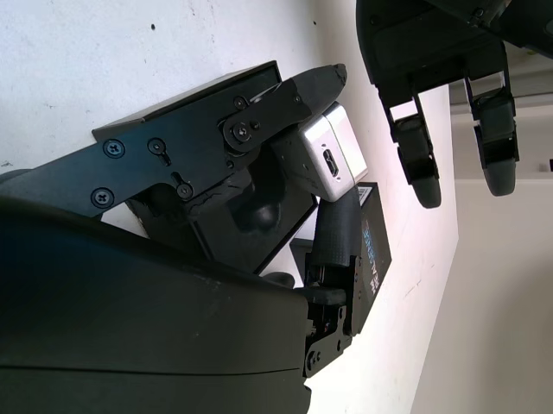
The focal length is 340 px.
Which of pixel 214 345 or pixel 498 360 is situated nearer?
pixel 214 345

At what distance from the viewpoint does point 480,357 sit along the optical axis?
68.5 cm

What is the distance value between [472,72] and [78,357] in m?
0.25

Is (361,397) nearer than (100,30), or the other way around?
(100,30)

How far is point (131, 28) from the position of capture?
0.493 ft

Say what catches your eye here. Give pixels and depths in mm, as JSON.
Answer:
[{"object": "box", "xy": [246, 233], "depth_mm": 160}, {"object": "lid", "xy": [371, 251], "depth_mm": 286}]

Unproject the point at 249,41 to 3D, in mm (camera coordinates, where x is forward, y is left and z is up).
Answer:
(211, 21, 104)

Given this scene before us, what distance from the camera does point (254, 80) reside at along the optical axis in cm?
16.1

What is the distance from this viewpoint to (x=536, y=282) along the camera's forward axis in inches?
31.68

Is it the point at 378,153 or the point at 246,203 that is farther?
the point at 378,153

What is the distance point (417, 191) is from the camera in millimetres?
276

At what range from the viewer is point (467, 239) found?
3.064 feet

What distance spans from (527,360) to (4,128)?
0.87 metres

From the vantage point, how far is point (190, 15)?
0.17 meters

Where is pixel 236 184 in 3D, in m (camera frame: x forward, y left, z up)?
(0.092, 0.013, 0.006)

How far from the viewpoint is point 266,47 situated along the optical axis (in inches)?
8.83

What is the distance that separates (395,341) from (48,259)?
49.2 cm

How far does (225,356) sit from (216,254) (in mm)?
78
